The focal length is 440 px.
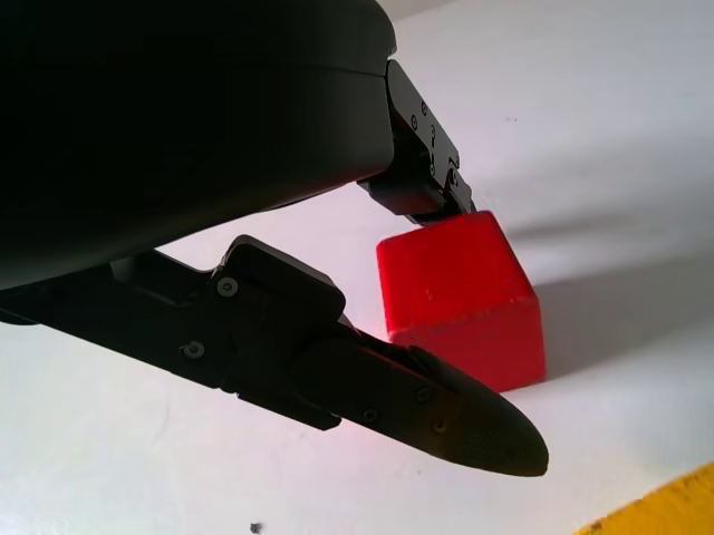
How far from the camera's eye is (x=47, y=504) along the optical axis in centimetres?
20.2

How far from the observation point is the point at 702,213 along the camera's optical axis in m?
0.197

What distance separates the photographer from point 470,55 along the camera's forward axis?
39.2 cm

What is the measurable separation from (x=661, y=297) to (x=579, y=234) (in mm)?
50

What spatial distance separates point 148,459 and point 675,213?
0.885ft

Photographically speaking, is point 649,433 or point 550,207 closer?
point 649,433

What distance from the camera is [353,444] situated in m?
0.173

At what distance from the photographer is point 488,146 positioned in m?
0.287

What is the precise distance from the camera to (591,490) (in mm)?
137

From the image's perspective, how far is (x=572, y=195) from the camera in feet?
0.769

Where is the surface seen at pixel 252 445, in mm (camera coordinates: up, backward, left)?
(-78, -187, 44)

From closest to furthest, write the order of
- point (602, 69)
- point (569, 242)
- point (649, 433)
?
point (649, 433) → point (569, 242) → point (602, 69)

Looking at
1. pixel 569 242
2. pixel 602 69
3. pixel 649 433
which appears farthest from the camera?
pixel 602 69

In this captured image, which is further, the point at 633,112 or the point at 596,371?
the point at 633,112

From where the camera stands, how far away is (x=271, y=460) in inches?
7.05

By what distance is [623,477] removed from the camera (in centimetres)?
13.6

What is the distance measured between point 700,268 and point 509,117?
0.167m

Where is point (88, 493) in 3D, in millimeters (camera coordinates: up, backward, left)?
(-105, -198, 122)

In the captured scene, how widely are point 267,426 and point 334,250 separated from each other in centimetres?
10.6

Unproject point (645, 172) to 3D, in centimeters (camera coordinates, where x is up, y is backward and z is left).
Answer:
(4.8, -22.8, -15.2)

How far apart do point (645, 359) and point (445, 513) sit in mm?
92
